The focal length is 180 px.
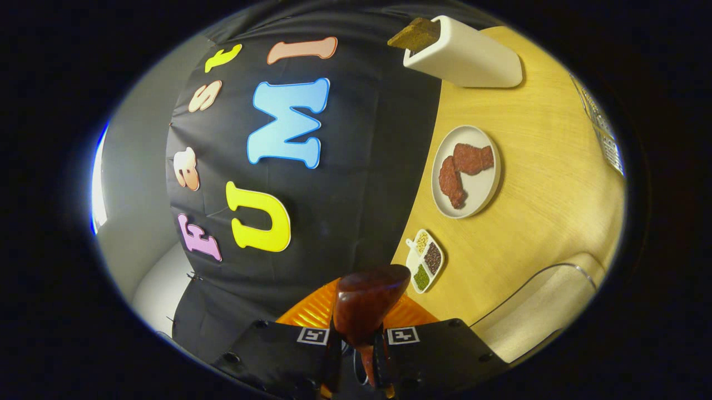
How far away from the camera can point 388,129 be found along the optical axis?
0.547 m

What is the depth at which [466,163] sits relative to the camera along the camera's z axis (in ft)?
1.055

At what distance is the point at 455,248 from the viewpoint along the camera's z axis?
1.151 feet

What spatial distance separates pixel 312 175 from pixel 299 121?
0.743 ft

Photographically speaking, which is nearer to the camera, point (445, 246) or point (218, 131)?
point (445, 246)

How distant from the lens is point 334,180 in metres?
0.604

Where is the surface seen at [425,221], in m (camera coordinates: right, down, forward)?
(0.208, 0.060, 0.516)

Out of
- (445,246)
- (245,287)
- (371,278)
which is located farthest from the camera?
(245,287)

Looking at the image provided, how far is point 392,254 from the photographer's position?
71.7 cm

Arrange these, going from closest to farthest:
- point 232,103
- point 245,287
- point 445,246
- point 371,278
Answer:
point 371,278
point 445,246
point 232,103
point 245,287

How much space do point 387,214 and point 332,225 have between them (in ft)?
0.699

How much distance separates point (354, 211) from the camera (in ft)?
2.113

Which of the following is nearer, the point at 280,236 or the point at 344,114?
the point at 344,114

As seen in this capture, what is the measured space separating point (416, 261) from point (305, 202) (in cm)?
44.1

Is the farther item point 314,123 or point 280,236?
point 280,236

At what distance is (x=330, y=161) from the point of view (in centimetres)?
58.3

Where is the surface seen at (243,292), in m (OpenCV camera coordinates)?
(-0.653, 0.574, 0.747)

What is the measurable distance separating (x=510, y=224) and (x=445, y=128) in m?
0.378

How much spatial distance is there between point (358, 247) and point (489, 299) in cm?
54.2

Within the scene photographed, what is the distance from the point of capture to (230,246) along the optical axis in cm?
68.3

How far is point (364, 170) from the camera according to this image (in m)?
0.596

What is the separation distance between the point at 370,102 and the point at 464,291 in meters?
0.663

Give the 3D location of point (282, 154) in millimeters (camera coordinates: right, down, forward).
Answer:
(-268, -199, 568)
